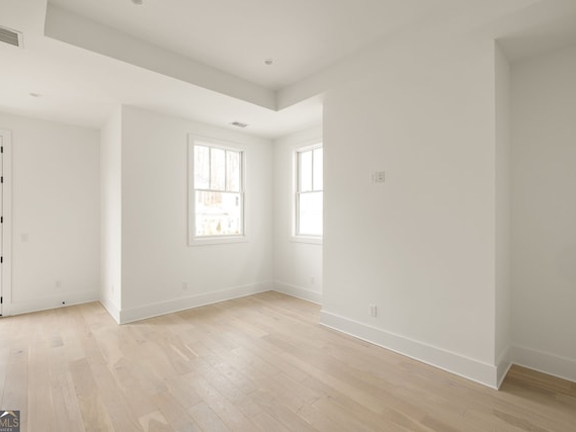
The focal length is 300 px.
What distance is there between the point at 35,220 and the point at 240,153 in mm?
3210

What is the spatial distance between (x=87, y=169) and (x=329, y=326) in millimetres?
4355

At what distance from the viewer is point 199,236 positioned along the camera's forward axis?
15.1 ft

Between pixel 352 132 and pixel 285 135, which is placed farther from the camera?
pixel 285 135

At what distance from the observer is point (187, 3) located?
2.42 m

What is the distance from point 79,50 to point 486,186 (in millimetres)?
3630

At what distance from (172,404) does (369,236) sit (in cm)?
235

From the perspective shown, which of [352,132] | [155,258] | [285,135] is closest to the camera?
[352,132]

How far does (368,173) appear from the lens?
3251 millimetres

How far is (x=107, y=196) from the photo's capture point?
4.30 metres

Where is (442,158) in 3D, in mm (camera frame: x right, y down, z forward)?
(1379, -515, 2694)

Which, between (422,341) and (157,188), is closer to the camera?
(422,341)

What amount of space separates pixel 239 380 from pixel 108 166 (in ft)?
11.7

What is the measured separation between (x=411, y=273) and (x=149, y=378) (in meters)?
2.53

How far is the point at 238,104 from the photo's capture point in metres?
3.84

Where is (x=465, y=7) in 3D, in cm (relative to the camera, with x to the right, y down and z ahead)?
(144, -170, 246)

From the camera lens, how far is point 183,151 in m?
4.34

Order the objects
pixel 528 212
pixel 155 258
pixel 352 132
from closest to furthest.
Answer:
pixel 528 212 < pixel 352 132 < pixel 155 258

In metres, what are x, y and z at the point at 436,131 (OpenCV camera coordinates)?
(1.34, -0.77, 2.73)

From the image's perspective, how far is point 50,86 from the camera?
3.16 m

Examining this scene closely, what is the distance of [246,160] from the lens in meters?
5.15

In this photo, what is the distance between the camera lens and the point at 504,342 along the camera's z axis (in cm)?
269

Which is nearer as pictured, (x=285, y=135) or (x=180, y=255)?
(x=180, y=255)
